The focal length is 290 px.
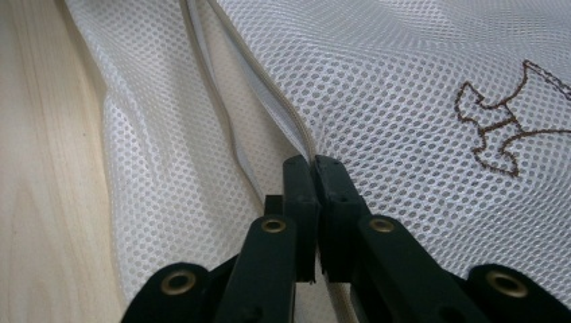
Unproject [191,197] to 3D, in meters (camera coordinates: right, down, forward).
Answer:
(-0.052, 0.020, 0.163)

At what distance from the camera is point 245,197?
0.553 ft

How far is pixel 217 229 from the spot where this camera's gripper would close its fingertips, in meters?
0.07

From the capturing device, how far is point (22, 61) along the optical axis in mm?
169

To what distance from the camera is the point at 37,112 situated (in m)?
0.16

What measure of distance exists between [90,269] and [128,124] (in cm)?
7.6

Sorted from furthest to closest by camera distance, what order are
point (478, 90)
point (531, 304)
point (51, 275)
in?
point (478, 90) → point (51, 275) → point (531, 304)

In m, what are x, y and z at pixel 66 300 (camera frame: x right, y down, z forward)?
(-0.104, 0.066, 0.138)

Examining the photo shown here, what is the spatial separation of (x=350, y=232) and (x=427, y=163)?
8.9cm

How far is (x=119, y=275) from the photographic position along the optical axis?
0.14 m

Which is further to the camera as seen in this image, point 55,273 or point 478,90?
point 478,90

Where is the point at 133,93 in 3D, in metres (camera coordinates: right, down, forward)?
(-0.087, -0.039, 0.168)

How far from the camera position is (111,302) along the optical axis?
14.1cm

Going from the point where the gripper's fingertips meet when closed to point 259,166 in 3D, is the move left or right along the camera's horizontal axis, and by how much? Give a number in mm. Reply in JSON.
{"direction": "left", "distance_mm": 24}

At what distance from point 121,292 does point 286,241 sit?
121 mm

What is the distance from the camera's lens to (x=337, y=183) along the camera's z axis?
88 millimetres

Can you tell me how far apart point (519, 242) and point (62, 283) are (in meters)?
0.23

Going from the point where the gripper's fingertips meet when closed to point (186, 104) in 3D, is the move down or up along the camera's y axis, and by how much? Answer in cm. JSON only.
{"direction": "up", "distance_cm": 4.1}

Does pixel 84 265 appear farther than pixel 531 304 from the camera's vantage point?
Yes

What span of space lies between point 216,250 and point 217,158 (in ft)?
0.17

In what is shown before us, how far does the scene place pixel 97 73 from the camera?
17.7cm

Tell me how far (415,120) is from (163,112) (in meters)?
0.14

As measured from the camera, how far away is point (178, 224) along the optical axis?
0.16 m

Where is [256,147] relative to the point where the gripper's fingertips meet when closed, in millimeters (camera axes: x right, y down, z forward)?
(-25, -15, 59)

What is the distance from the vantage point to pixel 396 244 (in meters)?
0.06

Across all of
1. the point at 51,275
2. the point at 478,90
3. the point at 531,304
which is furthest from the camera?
the point at 478,90
